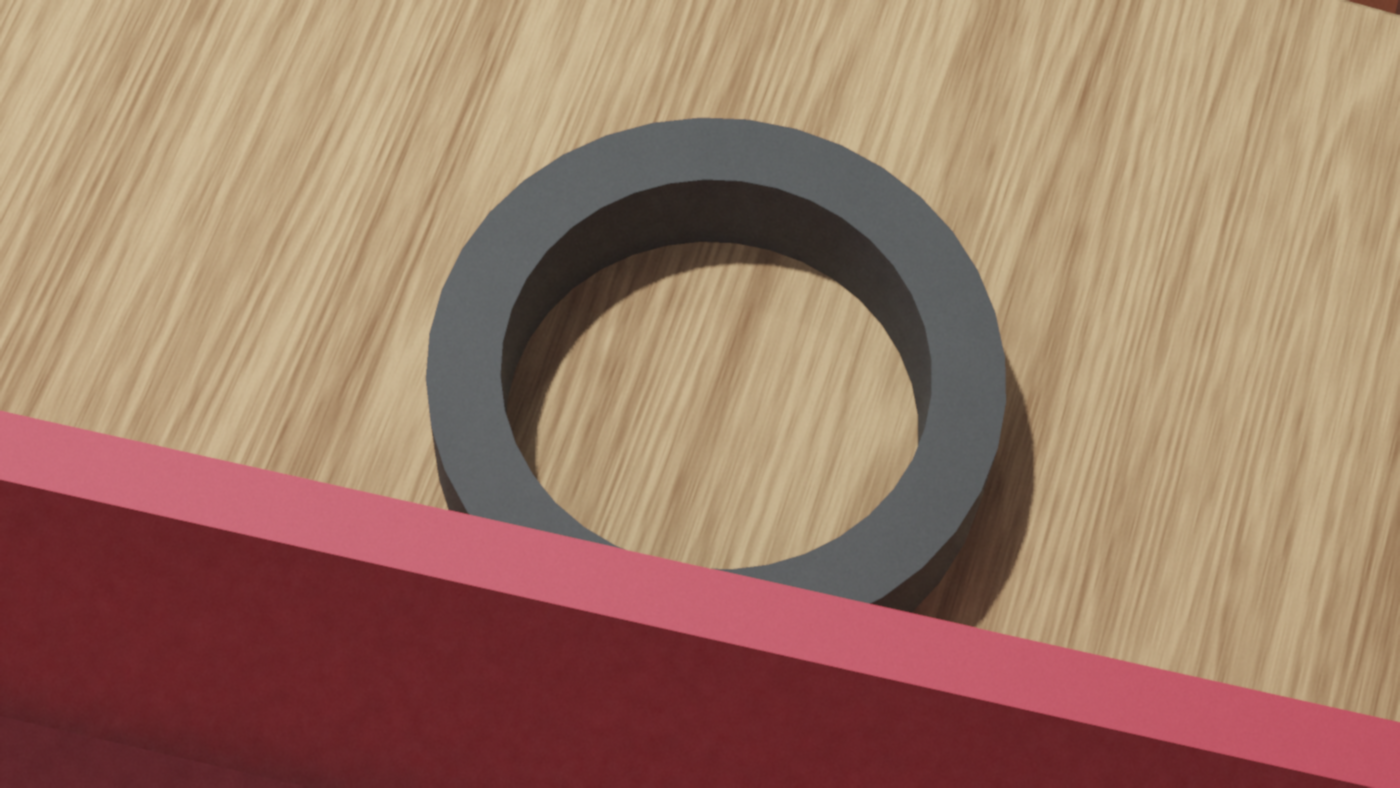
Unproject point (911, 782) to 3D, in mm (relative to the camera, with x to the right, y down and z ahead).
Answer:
(30, 56, 386)

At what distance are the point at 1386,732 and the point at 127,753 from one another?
0.220 m

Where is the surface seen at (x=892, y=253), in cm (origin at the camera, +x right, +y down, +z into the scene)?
(3.5, -2.5, 48.6)

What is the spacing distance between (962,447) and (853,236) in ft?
0.153

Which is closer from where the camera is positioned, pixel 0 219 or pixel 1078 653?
pixel 1078 653

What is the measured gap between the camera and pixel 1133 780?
364 millimetres

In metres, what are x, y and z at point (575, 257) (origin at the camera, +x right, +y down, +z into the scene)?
(-0.023, -0.025, 0.498)

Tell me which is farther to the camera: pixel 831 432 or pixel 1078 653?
pixel 831 432

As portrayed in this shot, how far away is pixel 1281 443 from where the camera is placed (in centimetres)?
49.9

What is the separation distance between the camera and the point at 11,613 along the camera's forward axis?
0.411 m

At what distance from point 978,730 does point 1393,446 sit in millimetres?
170

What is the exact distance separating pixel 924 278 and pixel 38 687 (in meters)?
0.169

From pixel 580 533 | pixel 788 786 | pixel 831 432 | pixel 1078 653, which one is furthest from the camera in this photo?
pixel 831 432

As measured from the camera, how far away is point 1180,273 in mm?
514

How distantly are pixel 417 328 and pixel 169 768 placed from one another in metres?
0.095

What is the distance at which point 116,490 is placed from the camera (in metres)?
0.358

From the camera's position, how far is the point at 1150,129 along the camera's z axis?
1.729ft

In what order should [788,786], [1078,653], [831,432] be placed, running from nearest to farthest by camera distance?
1. [1078,653]
2. [788,786]
3. [831,432]

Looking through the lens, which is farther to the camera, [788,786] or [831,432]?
[831,432]

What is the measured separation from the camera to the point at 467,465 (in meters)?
0.467

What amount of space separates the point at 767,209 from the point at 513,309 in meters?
0.053

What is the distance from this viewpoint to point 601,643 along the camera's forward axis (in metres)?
0.363

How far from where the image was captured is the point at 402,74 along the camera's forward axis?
0.527 metres
